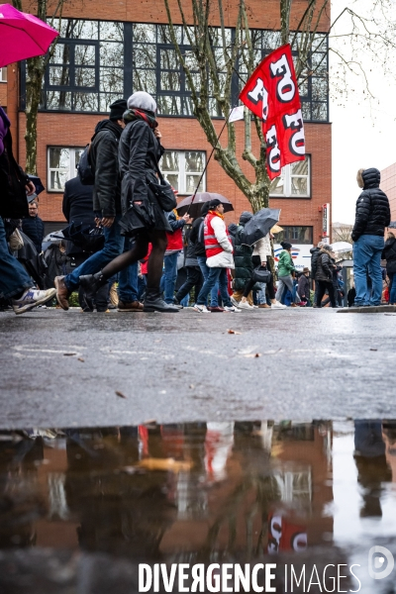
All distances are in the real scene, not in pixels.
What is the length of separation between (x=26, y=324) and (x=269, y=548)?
498 centimetres

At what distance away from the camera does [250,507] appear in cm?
154

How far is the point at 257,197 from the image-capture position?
21.3 m

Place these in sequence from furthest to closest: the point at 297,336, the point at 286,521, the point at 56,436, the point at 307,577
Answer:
the point at 297,336
the point at 56,436
the point at 286,521
the point at 307,577

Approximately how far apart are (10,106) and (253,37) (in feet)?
33.5

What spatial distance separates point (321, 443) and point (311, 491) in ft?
1.70

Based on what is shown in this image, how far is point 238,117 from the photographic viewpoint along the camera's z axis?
16797 millimetres

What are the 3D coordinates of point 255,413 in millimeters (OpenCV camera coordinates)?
(175, 352, 2604)

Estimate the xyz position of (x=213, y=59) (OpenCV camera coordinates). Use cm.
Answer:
(39, -598, 2167)

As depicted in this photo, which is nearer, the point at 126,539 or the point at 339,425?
the point at 126,539

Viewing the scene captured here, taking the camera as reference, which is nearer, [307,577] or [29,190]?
[307,577]

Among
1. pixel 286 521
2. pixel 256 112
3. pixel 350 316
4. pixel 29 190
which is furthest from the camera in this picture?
pixel 256 112

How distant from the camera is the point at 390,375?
3.43m

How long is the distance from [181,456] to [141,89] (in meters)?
33.2

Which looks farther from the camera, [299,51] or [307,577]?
[299,51]

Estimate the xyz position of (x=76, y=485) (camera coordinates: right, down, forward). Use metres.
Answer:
(-0.24, 0.37, 1.69)

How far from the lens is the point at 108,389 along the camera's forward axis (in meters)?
2.99

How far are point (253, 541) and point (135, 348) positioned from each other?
9.76 ft

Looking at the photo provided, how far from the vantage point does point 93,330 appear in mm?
5520

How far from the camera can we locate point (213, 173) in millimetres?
35375

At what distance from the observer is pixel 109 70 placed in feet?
112

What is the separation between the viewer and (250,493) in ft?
5.37

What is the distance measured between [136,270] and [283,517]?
7.24 m
